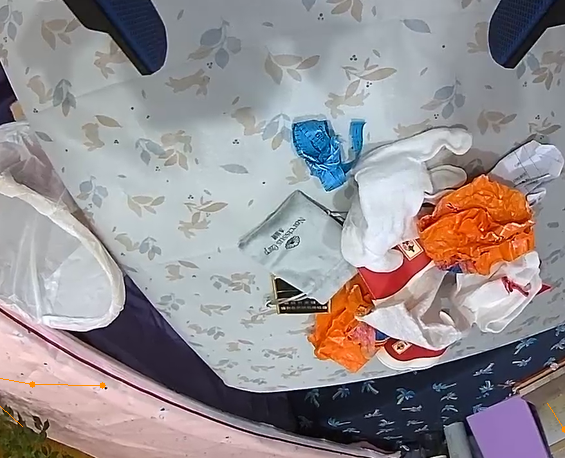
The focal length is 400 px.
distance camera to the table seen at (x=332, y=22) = 216mm.
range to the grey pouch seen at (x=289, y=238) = 324mm.
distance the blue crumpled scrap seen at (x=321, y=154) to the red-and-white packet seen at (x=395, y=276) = 120mm.
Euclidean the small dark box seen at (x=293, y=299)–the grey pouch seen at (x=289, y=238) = 73mm.
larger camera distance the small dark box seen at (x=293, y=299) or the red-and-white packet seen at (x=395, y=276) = The small dark box.
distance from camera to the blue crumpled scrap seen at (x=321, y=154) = 271mm.
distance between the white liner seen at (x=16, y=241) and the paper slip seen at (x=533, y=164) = 616mm.
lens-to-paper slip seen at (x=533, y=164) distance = 269mm.
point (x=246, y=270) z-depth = 373mm.
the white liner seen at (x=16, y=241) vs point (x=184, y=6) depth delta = 261mm.
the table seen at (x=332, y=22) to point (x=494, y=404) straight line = 977mm.
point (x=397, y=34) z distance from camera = 220mm.
